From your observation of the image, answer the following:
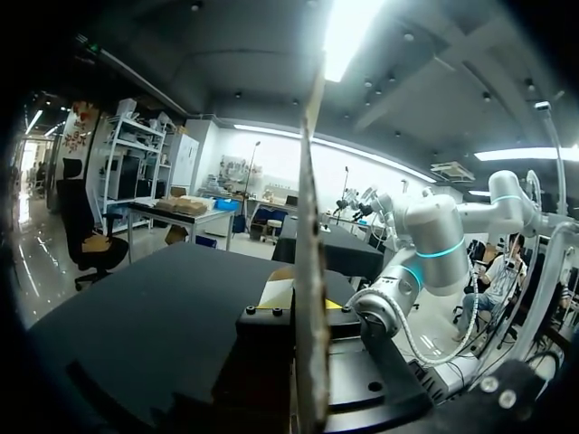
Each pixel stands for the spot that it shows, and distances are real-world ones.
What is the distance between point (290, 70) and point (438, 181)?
4752mm

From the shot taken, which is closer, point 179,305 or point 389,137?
point 179,305

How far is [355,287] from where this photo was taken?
4.396 feet

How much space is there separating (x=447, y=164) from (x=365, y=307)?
4.331 meters

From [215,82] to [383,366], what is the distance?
4.888 meters

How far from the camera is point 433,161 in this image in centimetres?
428.7

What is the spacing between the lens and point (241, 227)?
3.920 meters

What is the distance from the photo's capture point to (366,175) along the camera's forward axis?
15.875ft

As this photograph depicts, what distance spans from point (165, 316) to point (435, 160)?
6153 millimetres

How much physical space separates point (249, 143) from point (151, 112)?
2721mm

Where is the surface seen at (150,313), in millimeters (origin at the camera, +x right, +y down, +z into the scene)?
(-289, 177, 258)

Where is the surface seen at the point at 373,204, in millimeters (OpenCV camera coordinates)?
(589, -146, 1407)

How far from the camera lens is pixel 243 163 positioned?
14.866ft

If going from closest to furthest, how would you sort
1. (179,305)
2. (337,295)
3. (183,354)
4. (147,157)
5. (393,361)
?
(183,354) < (393,361) < (179,305) < (337,295) < (147,157)

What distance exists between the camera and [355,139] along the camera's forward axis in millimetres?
4244

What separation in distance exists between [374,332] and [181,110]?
4869mm

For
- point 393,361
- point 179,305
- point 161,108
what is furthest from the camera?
point 161,108

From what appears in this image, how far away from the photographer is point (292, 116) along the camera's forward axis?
4.085m

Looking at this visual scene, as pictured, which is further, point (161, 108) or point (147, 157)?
point (161, 108)

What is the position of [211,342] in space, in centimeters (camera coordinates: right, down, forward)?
(-14.9, 20.5, 25.6)

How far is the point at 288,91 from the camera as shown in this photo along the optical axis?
11.117 ft

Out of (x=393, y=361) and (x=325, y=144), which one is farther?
(x=325, y=144)

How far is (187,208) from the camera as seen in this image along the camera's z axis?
48.68 inches
